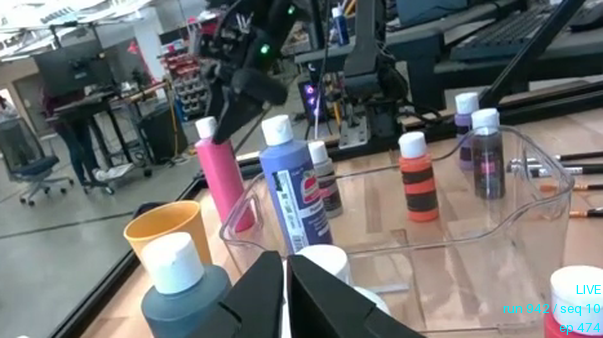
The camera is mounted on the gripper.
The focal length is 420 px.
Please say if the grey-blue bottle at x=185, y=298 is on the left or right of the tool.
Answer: left
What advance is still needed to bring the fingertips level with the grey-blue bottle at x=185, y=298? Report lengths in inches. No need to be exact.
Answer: 4
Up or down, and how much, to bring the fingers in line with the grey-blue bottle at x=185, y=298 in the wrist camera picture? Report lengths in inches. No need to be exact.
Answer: 3 down
